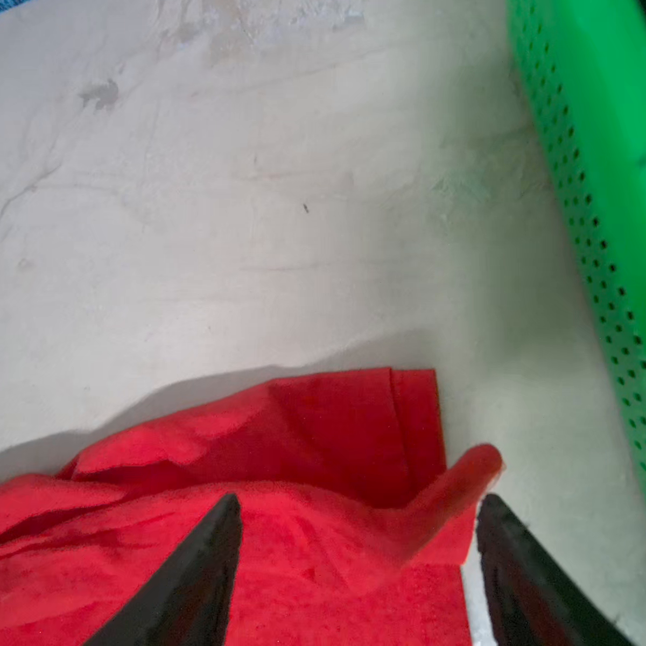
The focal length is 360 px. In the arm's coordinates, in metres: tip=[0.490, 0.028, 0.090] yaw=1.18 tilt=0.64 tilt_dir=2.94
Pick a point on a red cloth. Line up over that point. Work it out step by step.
Red cloth: pixel (16, 561)
Where the gripper would land: (376, 470)
Offset right in the picture ≈ -0.155 m
Offset up in the picture ≈ -0.036 m
Picture right, in the arm's axes = (cos(yaw), sin(yaw)) = (cos(1.18), sin(1.18)) = (0.381, 0.925)
Picture up, in the arm's axes = (-sin(yaw), cos(yaw)) = (-0.925, 0.381)
Move = offset right * picture right + offset up * picture up = -0.155 * (0.381, 0.925) + (-0.036) * (-0.925, 0.381) = (-0.026, -0.157) m
Goal = tip + move = (0.490, 0.028) + (-0.026, -0.157) = (0.464, -0.129) m
Distance to move = sqrt((-0.026)^2 + (-0.157)^2) = 0.159 m
Already lined up (within 0.02 m)? 0.159 >= 0.02, so no
